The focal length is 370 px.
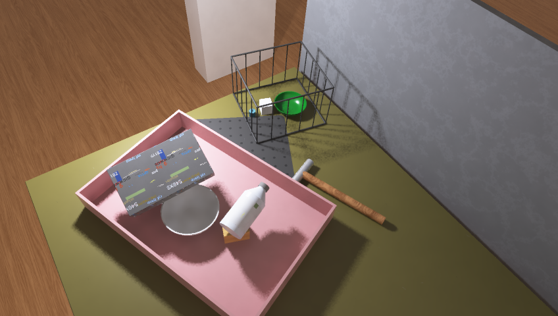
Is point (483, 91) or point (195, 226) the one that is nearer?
point (483, 91)

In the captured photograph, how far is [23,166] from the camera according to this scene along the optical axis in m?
2.25

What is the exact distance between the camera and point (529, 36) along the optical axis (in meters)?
0.77

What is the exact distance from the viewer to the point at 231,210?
972mm

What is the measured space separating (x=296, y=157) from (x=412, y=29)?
0.51 metres

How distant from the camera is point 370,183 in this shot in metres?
1.19

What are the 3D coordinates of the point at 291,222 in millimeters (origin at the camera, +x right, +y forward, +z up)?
(37, 1086, -188)

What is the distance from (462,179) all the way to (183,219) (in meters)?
0.81

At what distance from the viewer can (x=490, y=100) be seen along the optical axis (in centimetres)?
89.9

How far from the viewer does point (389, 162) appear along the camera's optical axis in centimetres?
124.0

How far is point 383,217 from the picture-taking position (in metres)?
1.09

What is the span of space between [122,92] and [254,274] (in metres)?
2.12

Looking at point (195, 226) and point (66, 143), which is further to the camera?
point (66, 143)

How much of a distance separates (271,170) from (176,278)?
395 millimetres

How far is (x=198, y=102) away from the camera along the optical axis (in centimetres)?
264.2

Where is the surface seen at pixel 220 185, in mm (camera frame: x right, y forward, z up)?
(-179, 1150, -84)

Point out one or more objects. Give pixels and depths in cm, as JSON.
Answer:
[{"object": "block", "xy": [266, 108], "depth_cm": 131.9}, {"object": "box", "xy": [160, 173], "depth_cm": 100.1}, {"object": "bowl", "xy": [191, 210], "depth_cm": 108.7}]

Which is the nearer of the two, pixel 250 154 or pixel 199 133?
pixel 250 154
